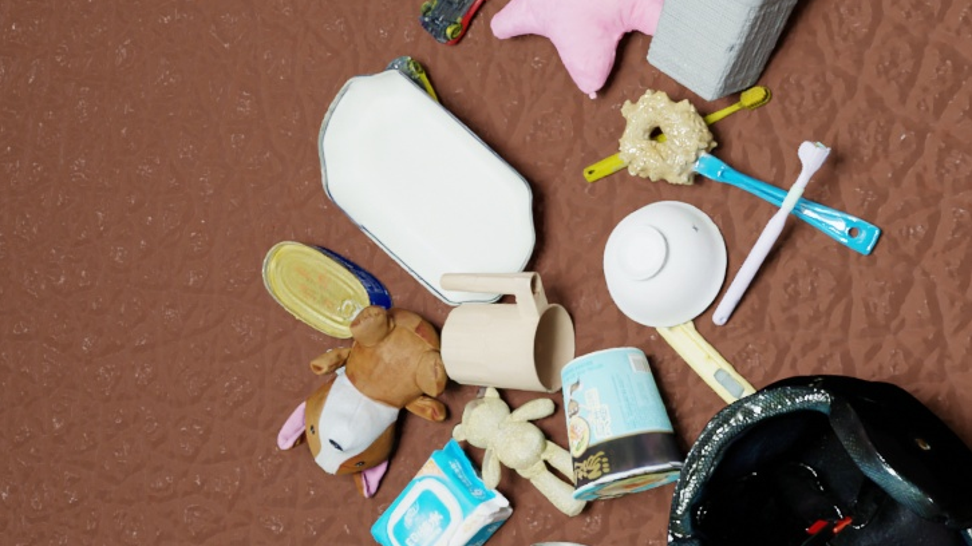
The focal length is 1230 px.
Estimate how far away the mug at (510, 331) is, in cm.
116.6
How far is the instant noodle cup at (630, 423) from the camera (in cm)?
111.6
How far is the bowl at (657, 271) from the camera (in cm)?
111.0
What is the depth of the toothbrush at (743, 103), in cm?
113.2
